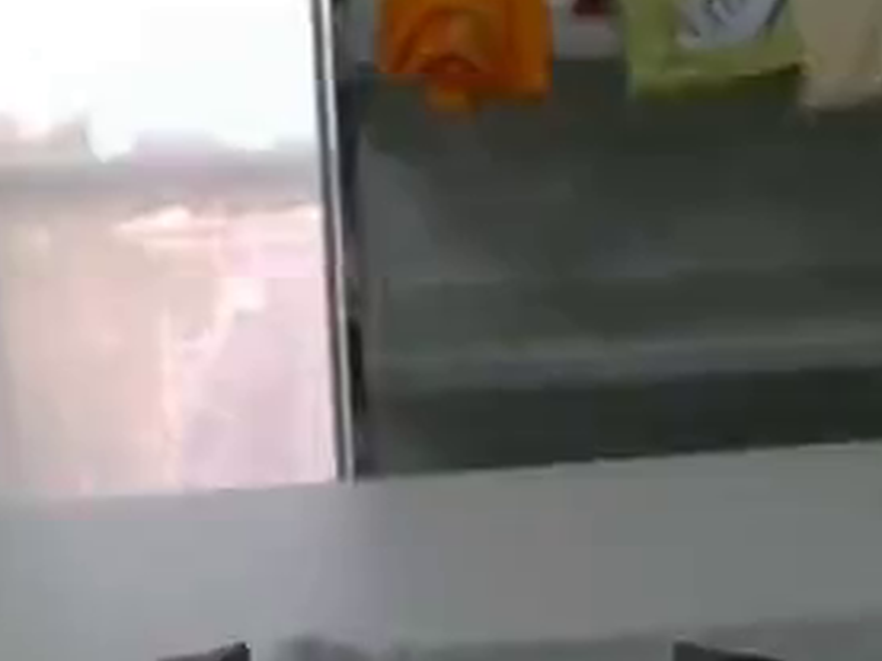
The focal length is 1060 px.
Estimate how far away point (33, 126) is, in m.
1.673
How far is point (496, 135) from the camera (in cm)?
151.0
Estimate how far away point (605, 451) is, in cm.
161.7
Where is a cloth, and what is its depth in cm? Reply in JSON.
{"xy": [468, 36], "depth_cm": 109.5}
